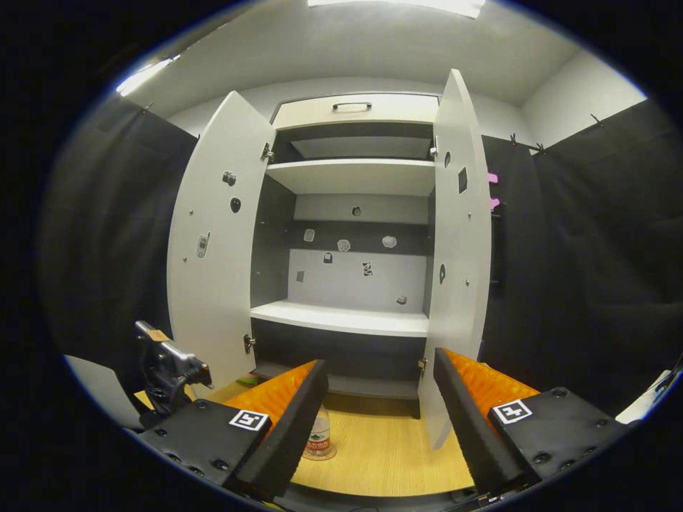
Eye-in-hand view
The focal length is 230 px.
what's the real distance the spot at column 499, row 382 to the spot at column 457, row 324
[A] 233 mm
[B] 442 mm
A
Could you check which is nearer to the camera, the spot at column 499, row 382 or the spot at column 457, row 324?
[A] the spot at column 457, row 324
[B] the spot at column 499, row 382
B
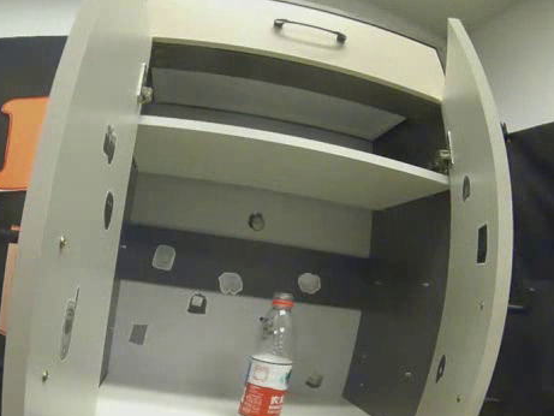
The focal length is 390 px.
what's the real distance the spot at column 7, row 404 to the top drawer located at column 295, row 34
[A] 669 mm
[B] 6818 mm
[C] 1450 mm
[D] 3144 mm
A
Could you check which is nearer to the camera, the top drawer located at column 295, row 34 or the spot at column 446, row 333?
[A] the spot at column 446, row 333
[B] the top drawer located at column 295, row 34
A
